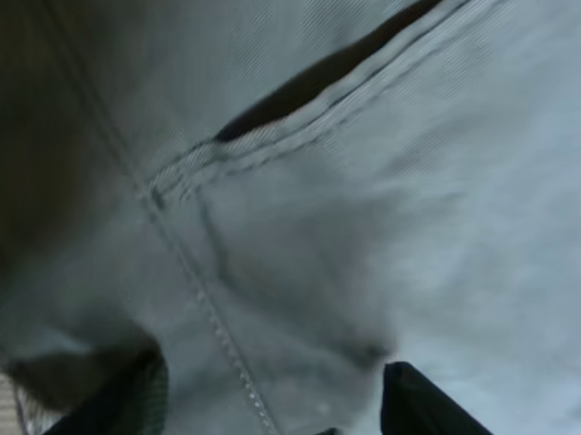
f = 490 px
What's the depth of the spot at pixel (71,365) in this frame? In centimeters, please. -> Approximately 13.2 cm.
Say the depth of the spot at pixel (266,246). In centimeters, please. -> Approximately 12.5 cm.
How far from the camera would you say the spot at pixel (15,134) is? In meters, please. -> Approximately 0.105 m.
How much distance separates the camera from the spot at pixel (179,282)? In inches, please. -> Approximately 5.0 in.
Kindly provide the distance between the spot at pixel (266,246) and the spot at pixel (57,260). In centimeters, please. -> Approximately 5.2 cm.
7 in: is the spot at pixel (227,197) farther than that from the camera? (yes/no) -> No.
